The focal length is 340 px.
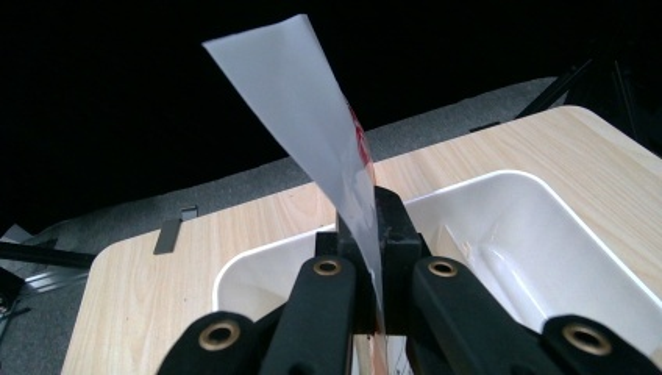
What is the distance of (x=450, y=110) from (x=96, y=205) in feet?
4.404

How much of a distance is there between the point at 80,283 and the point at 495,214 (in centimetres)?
143.9

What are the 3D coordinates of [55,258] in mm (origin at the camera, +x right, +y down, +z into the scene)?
(-950, 246, 1163)

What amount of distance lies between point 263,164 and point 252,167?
9.7cm

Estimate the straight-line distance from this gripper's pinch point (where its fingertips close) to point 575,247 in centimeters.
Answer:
18.3

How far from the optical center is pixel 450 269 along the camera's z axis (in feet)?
0.233

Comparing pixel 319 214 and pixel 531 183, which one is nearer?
pixel 531 183

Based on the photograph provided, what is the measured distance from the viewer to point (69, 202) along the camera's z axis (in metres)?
1.143

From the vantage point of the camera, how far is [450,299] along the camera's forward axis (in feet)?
0.200

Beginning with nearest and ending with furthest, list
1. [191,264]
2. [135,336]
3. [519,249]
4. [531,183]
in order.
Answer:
1. [531,183]
2. [519,249]
3. [135,336]
4. [191,264]

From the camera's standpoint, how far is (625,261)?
277 mm

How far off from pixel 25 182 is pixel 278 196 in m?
1.105

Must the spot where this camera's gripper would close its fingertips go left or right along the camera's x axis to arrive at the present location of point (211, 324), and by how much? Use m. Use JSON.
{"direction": "left", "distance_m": 0.029}

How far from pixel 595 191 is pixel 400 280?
347 mm

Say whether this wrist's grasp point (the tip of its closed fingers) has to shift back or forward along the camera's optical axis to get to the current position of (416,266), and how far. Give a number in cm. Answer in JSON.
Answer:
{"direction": "back", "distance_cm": 4.0}

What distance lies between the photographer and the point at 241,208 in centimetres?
39.5

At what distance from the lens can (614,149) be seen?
35.8cm

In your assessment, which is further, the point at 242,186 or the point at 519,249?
the point at 242,186

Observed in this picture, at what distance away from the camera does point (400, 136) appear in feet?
4.135

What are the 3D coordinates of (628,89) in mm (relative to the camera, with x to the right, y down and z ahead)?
(908, -297, 1027)

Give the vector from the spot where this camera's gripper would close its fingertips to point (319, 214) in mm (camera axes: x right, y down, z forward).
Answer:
(-21, 23, 258)

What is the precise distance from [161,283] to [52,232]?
4.490 ft

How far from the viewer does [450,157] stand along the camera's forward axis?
0.391 metres

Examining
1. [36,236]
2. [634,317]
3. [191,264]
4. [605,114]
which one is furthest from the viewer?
[36,236]

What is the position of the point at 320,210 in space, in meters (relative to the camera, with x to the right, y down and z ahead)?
(-0.011, 0.025, 0.374)

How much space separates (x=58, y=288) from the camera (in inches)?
47.76

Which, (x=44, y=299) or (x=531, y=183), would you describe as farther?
(x=44, y=299)
